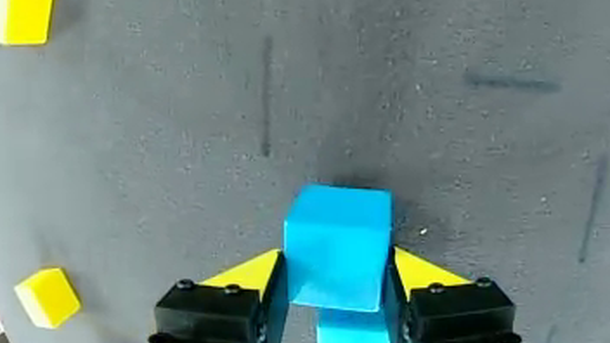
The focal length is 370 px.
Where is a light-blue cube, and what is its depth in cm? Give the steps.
Position in the image: (338, 227)
Endpoints: (284, 243), (386, 252)
Apparent size = sqrt((386 - 284)^2 + (252 - 243)^2) = 102 px
Actual size: about 2.8 cm
Depth = focal length * actual size / apparent size = 370 * 2.8 / 102 = 10.2 cm
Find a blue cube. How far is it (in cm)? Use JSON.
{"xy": [354, 342], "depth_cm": 10.8}
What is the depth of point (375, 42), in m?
0.122
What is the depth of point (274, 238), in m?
0.139
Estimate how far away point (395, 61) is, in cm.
12.2
